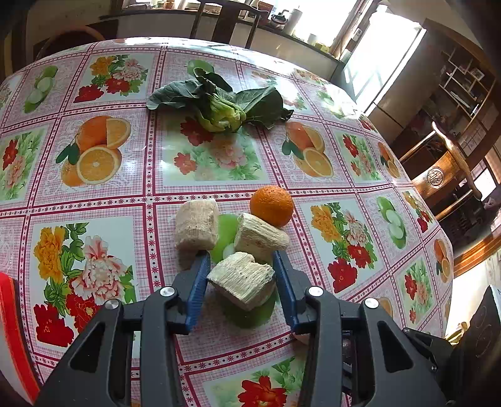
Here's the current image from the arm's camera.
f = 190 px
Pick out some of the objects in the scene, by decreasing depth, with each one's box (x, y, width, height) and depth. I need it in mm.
1. orange tangerine: [387, 161, 13, 17]; 312 mm
2. orange tangerine: [303, 148, 30, 30]; 229 mm
3. green leafy vegetable: [147, 60, 146, 72]; 173 mm
4. orange tangerine: [106, 118, 25, 31]; 155 mm
5. orange tangerine: [76, 116, 34, 36]; 143 mm
6. orange tangerine: [250, 185, 44, 43]; 140 mm
7. orange tangerine: [76, 145, 45, 39]; 134 mm

